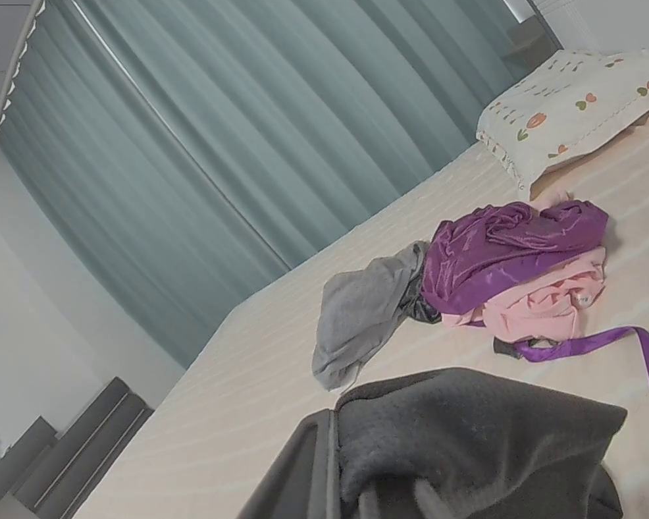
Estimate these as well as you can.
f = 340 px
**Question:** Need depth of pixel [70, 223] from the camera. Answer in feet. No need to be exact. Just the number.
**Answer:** 8

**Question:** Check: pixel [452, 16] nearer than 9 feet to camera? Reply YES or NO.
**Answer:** YES

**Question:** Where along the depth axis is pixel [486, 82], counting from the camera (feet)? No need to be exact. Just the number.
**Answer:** 4

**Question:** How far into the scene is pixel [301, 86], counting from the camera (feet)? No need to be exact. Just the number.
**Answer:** 5

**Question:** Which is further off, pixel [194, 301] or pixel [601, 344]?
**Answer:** pixel [194, 301]

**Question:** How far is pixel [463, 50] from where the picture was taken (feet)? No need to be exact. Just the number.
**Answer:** 4

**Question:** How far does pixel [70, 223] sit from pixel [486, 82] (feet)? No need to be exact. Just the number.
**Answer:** 10

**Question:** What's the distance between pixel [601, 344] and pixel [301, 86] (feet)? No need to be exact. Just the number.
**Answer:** 5

